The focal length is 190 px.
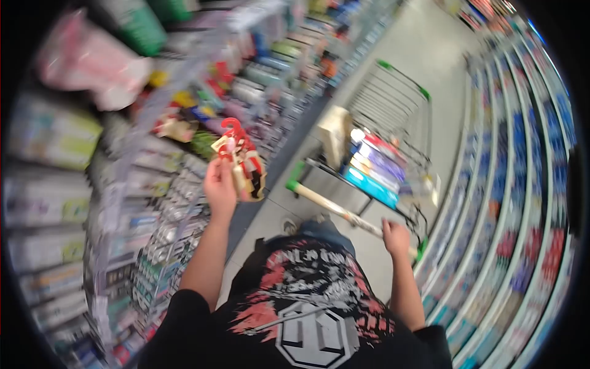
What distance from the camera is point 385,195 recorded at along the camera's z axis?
595 millimetres

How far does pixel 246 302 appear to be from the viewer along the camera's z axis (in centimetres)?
23.0

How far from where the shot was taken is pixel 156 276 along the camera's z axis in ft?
1.638

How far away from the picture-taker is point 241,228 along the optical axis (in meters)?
1.215

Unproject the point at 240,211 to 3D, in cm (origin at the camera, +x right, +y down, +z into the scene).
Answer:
(-31.4, 11.6, 107.6)

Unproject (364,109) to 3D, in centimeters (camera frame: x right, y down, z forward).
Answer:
(41.5, -48.4, 98.4)

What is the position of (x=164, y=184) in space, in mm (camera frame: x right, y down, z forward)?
(-357, -19, 434)

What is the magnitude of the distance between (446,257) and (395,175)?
1.062 metres

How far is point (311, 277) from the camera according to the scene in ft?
1.021

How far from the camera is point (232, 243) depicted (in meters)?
1.254

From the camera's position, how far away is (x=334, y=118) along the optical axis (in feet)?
1.850

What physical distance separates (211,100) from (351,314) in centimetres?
49.5

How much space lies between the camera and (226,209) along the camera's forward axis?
384 millimetres

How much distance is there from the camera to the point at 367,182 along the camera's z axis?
23.48 inches
